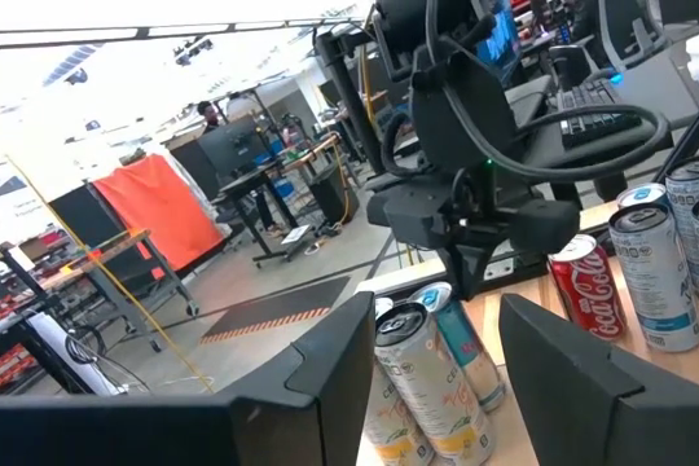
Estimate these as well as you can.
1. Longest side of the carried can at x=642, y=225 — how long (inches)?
6.2 inches.
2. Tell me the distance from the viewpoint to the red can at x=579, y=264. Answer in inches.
17.7 inches.
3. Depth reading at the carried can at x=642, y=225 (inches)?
15.5 inches.
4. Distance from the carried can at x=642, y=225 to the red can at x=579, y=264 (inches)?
3.1 inches.
